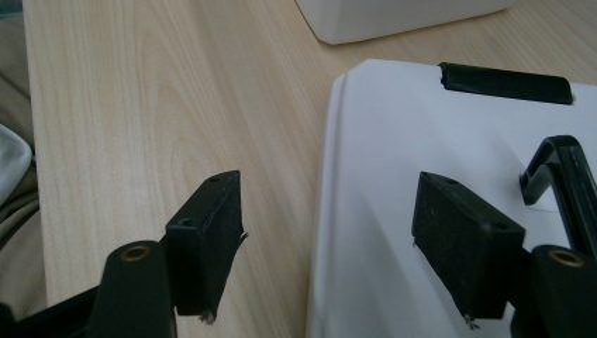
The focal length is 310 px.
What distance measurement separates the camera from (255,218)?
150 mm

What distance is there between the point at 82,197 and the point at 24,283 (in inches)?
4.35

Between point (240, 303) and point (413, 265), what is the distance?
7.5 cm

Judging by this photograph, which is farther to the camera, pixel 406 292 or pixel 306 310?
pixel 306 310

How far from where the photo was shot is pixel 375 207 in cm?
12.7

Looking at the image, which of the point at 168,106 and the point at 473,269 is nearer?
the point at 473,269

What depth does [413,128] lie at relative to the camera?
14.4cm

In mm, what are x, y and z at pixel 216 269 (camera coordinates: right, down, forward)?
(-20, 25, 75)

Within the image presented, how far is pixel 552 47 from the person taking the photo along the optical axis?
213mm

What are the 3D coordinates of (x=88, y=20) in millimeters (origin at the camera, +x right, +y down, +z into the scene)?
(-134, -95, 194)

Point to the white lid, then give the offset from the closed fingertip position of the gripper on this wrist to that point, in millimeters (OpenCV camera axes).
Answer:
(387, 140), offset (33, -20, 29)

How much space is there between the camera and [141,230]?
0.144 metres

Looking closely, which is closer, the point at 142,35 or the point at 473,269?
the point at 473,269

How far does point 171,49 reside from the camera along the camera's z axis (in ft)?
0.618

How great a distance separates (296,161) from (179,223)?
10.1cm

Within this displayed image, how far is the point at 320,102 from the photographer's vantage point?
181 millimetres

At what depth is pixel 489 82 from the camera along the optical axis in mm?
156

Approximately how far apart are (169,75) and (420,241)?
16.2 centimetres
